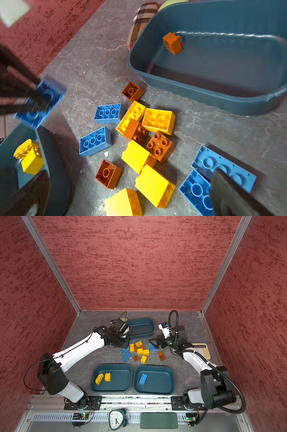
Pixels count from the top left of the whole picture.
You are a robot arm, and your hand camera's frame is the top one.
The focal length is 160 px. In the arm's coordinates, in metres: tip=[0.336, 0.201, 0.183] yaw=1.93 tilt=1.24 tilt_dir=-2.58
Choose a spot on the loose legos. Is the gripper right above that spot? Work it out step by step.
Loose legos: at (158, 119)
Spot straight below the gripper: (191, 211)
Offset right in the image ≈ -0.019 m
Offset up in the image ≈ 0.115 m
Image right, in the arm's axes = (cos(yaw), sin(yaw)) = (cos(1.93), sin(1.93)) = (-0.352, 0.936)
Image up, in the arm's axes = (-sin(yaw), cos(yaw)) = (-0.936, -0.352)
Move = offset right * image right + offset up * image up = -0.019 * (-0.352, 0.936) + 0.115 * (-0.936, -0.352) = (-0.101, -0.058) m
New position = tip + move = (0.336, 0.201) + (-0.101, -0.058) = (0.235, 0.143) m
Length of the move = sqrt((-0.101)^2 + (-0.058)^2) = 0.116 m
Lined up (within 0.02 m)? 0.116 >= 0.02, so no
